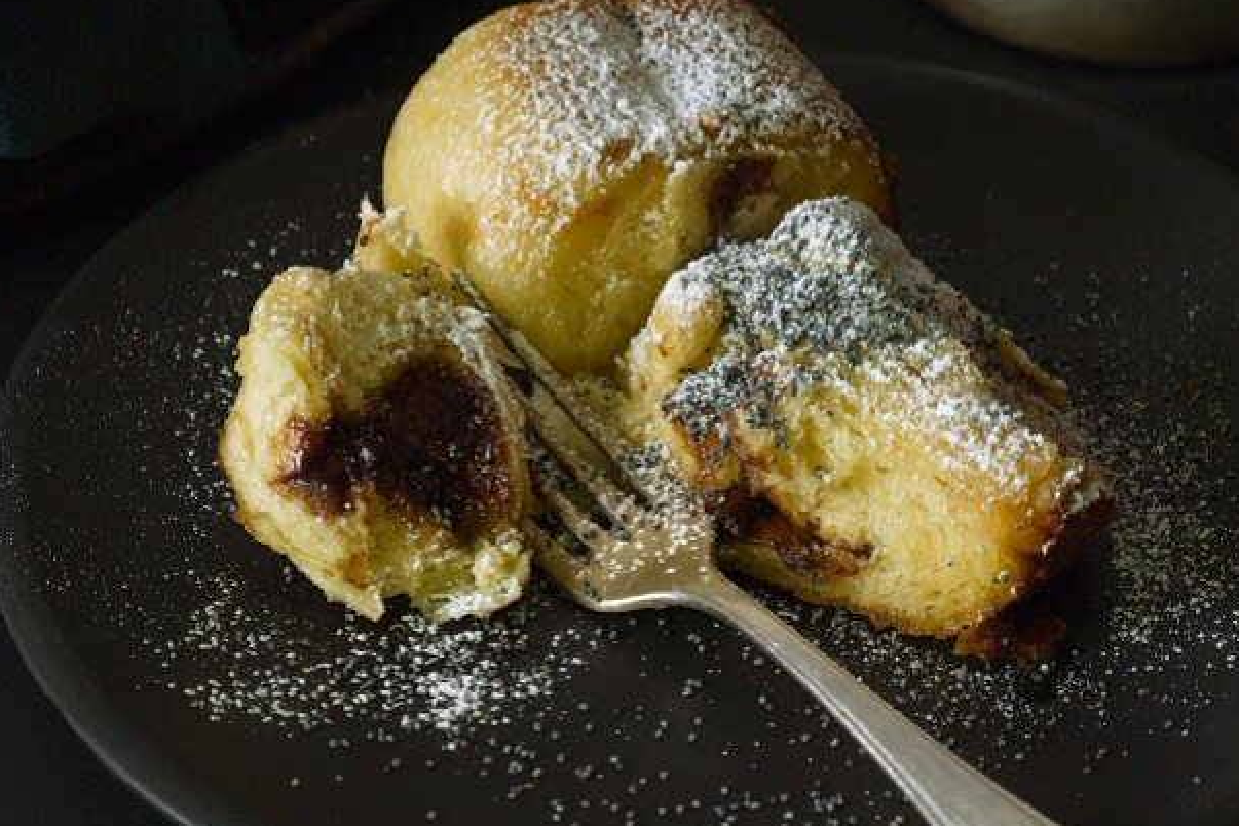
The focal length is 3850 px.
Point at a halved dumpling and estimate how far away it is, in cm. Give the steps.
Location: (866, 426)
Edges: (674, 276), (1050, 576)
Size in pixels = sqrt((1050 - 674)**2 + (576 - 276)**2) = 481 px
Real size ~ 6.7 cm
Distance = focal length * real size / size in pixels = 3850 * 6.7 / 481 = 53.6 cm
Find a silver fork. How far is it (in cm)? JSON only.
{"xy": [983, 820], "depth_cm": 48.5}
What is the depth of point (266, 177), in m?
0.61
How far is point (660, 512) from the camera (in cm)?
54.1
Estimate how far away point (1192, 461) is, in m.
0.56
